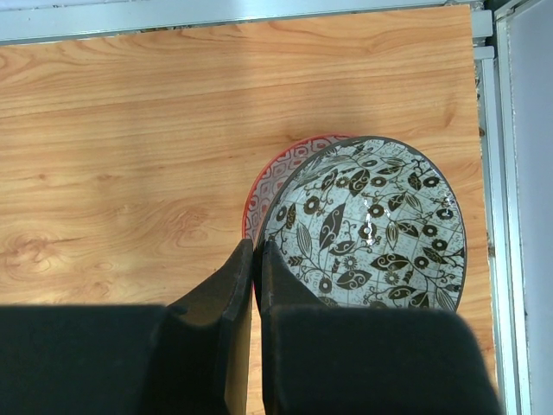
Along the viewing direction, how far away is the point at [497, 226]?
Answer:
0.311 m
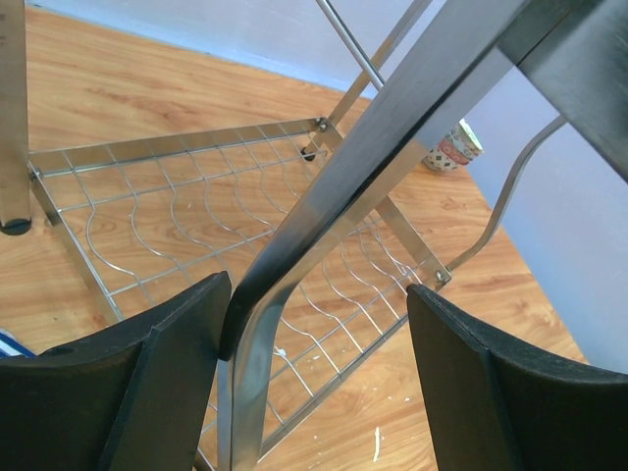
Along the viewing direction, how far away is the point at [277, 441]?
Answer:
0.334 m
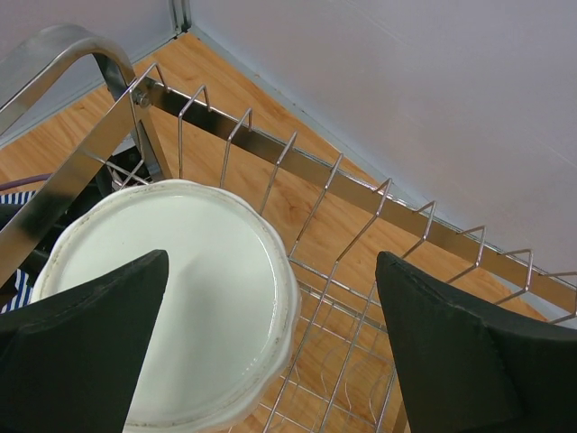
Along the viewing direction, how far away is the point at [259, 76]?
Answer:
0.720 m
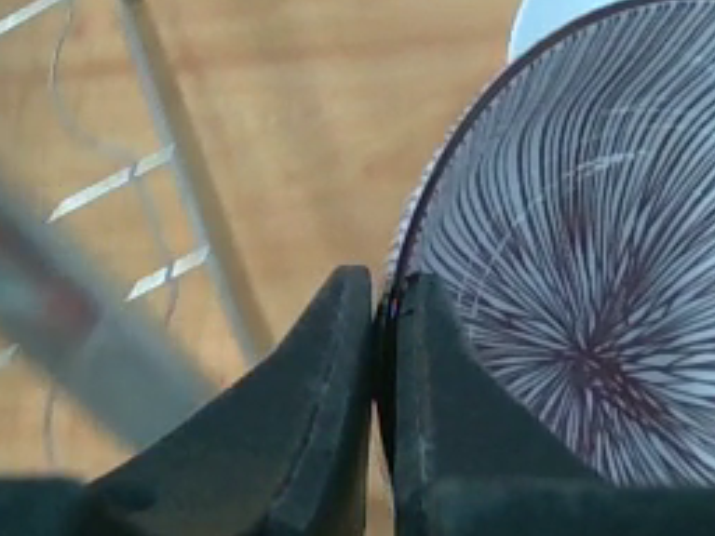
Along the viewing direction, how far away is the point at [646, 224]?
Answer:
0.165 m
